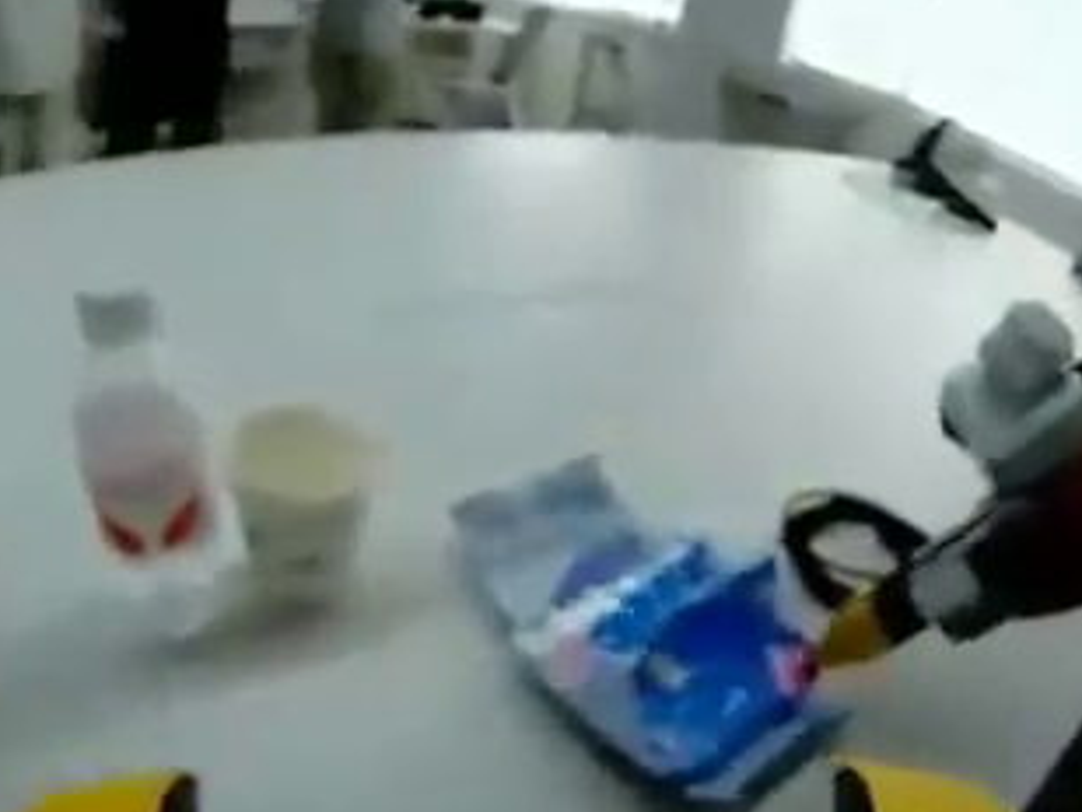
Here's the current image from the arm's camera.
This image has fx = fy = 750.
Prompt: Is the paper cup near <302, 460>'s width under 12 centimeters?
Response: Yes.

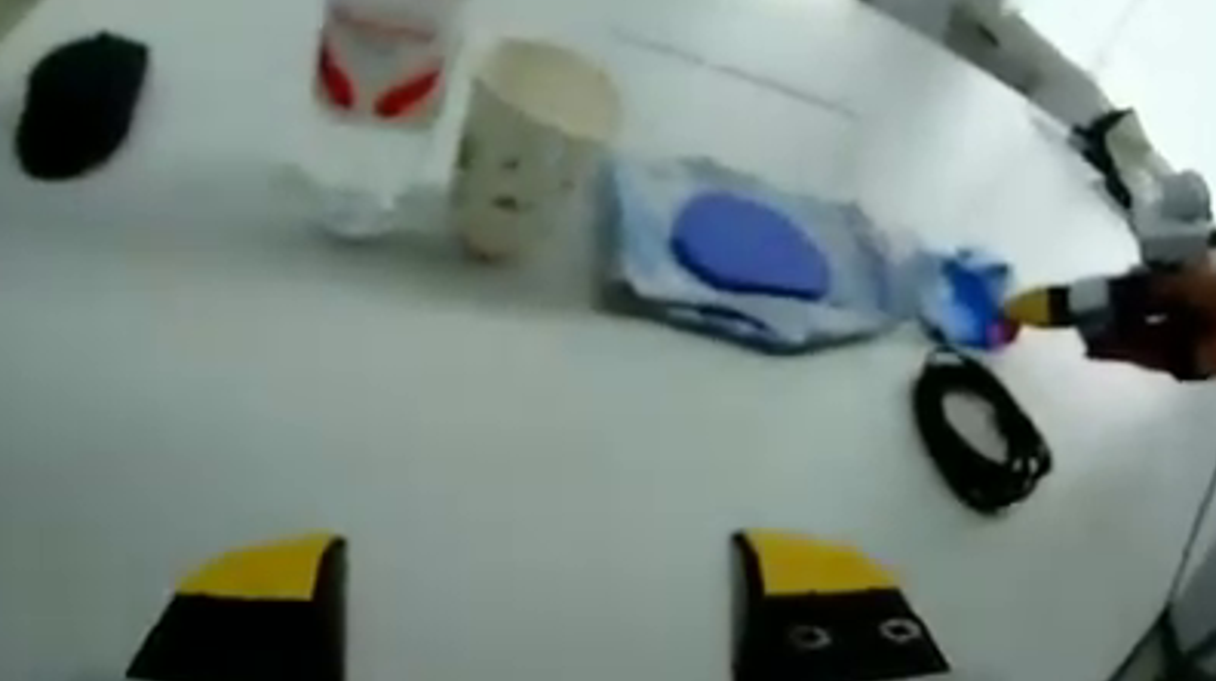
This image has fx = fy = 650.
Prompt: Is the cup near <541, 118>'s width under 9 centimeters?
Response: Yes.

